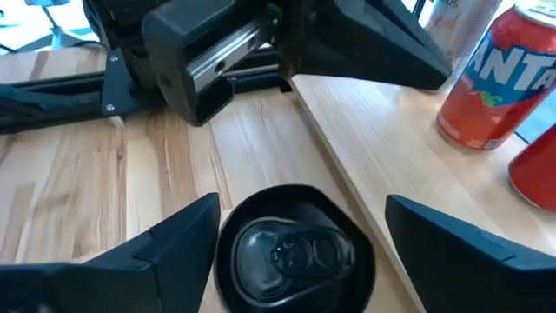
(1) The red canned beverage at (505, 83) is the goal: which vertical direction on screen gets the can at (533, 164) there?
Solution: up
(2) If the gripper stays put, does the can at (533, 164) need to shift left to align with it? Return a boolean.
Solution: true
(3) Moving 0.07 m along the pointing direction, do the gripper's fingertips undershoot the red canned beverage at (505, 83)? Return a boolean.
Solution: true
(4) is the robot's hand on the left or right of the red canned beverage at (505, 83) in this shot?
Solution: left
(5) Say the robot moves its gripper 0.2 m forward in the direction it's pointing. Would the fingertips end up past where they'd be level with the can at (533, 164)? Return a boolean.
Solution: true
